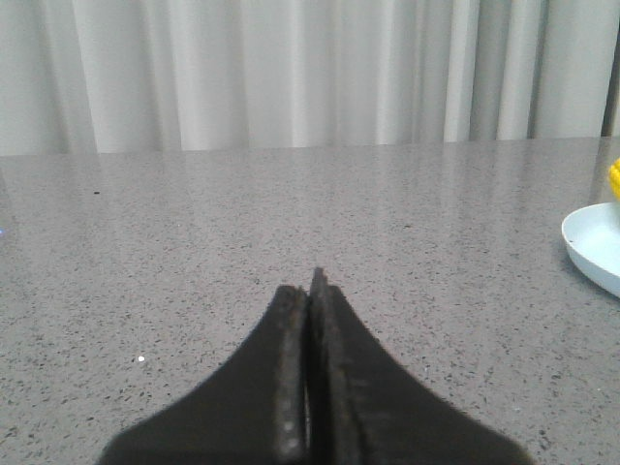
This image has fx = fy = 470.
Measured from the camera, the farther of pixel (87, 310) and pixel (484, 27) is pixel (484, 27).
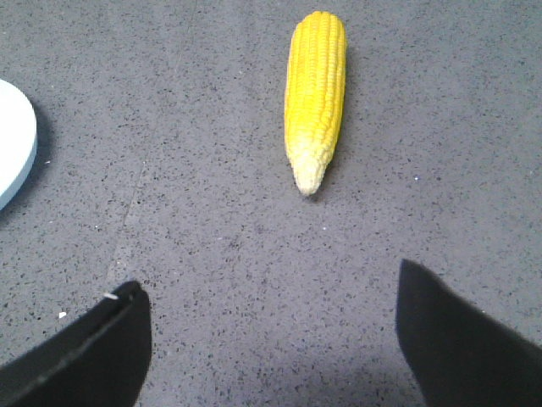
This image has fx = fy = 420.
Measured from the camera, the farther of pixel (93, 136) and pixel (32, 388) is pixel (93, 136).
